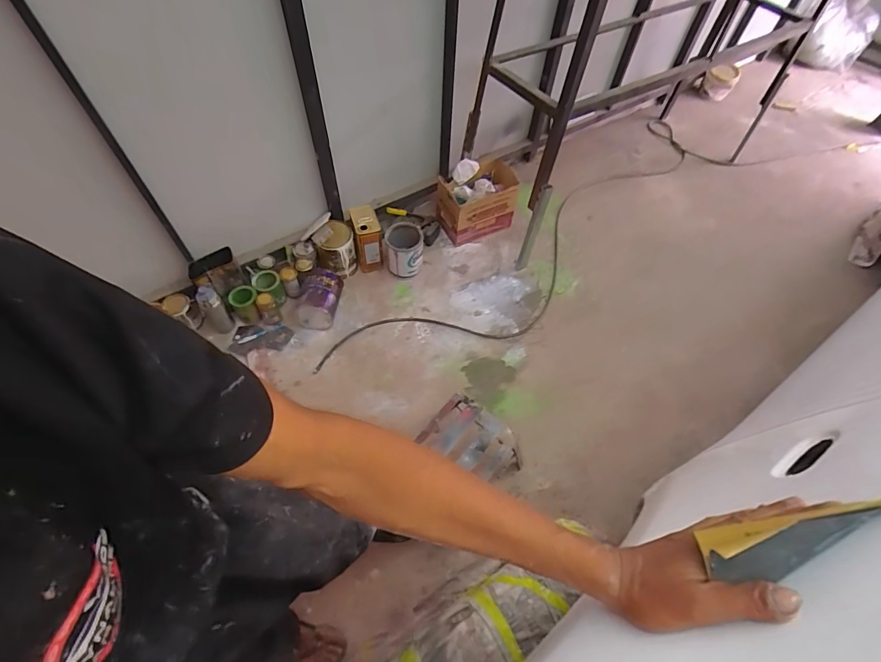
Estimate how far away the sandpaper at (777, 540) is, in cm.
32.1
